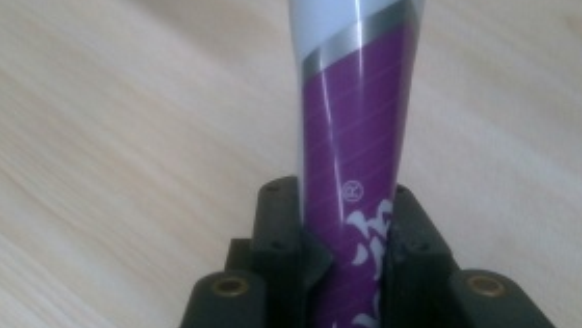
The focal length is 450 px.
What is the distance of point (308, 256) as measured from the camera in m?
0.08

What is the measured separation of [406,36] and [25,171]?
184 millimetres

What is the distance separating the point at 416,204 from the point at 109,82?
0.529 feet

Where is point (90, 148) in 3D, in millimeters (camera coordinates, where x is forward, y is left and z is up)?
(198, 88, 7)

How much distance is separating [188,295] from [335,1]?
0.457 ft

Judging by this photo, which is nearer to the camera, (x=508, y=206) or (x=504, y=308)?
(x=504, y=308)

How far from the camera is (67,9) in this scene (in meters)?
0.21

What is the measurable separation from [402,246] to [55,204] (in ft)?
0.55

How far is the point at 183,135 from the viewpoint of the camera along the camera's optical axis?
194 mm

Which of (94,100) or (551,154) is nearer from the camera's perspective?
(551,154)

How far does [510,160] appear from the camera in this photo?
0.18 metres

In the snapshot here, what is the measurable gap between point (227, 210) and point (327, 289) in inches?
4.32

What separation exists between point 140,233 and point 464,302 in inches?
5.94

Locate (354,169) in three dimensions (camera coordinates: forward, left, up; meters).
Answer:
(0.079, -0.011, -0.001)

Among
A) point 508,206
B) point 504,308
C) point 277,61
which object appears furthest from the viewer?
point 277,61

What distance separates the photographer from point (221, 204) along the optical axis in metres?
0.19

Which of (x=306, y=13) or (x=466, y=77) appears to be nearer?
(x=306, y=13)

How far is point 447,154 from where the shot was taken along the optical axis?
18.0 cm

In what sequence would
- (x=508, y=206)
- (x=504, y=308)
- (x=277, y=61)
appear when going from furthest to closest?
(x=277, y=61) → (x=508, y=206) → (x=504, y=308)

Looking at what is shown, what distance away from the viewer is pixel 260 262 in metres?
0.07

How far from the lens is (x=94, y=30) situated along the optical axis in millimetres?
209

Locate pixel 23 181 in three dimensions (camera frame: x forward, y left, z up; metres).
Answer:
(0.198, 0.118, -0.008)

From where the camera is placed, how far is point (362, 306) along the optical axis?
0.08 meters
